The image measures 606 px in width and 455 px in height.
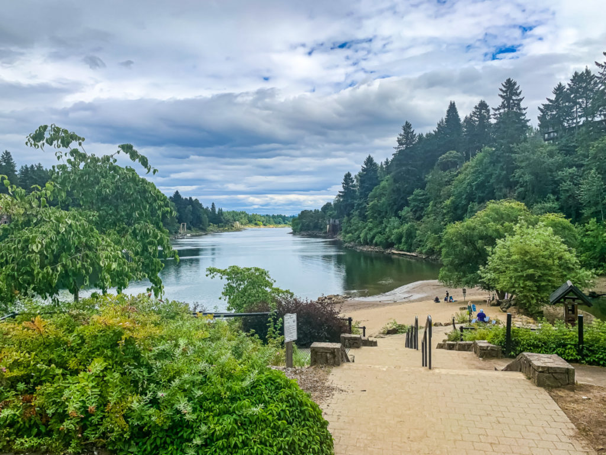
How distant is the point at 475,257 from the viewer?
2855cm

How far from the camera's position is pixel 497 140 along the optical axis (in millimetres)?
57875

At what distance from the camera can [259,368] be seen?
13.7ft

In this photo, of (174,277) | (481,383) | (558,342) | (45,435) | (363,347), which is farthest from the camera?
(174,277)

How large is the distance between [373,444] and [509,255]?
18788 millimetres

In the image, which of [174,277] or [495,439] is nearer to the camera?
[495,439]

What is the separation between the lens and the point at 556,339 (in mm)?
7824

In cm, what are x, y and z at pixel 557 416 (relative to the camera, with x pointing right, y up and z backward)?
(324, -240, -492)

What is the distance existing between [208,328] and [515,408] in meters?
4.69

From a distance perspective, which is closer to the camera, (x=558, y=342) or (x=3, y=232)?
(x=3, y=232)

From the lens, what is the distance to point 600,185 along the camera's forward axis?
36156 mm

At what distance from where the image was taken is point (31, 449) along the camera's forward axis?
9.52ft

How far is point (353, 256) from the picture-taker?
65.8 m

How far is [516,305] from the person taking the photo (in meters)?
19.8

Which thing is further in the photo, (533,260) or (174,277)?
(174,277)

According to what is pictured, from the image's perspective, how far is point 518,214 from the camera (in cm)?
3303

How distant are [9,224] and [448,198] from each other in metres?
67.6

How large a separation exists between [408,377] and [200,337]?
12.3 ft

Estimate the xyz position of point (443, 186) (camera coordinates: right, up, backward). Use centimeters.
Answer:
(2609, 763, -7162)

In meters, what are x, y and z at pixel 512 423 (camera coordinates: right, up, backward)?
(2.57, -2.40, -4.73)

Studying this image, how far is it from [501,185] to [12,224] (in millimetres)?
57833

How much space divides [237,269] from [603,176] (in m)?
40.5

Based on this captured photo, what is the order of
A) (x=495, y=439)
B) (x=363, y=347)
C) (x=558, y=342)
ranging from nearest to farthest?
(x=495, y=439) → (x=558, y=342) → (x=363, y=347)
